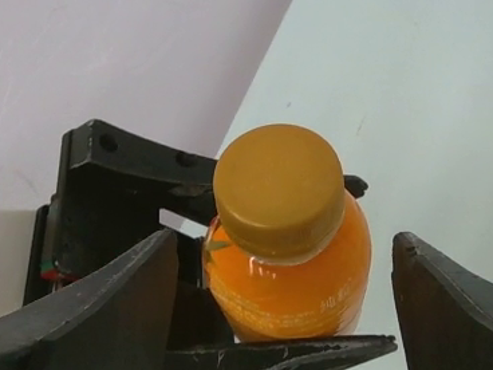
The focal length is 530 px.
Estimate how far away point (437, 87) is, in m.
0.589
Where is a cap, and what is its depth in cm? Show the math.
Pixel: (279, 174)
Edges: (279, 125), (279, 259)
Size in pixels = 259 - 125 = 134 px
True size: about 4.1 cm
Depth = focal length * true size / size in pixels = 530 * 4.1 / 134 = 16.2 cm
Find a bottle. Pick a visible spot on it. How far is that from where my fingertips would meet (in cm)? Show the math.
Where the fingertips would meet: at (283, 245), depth: about 14.9 cm
Bottle: at (288, 236), depth: about 14.9 cm
Ahead = object depth - fingertip depth = 14.9 - 14.9 = 0.0 cm
Right of the fingertips: about 0.2 cm
Down from the fingertips: about -0.2 cm
Distance = sqrt(ahead^2 + right^2 + down^2) = sqrt(0.0^2 + 0.2^2 + (-0.2)^2) = 0.3 cm
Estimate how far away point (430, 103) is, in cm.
58.6
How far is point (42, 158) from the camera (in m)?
0.698
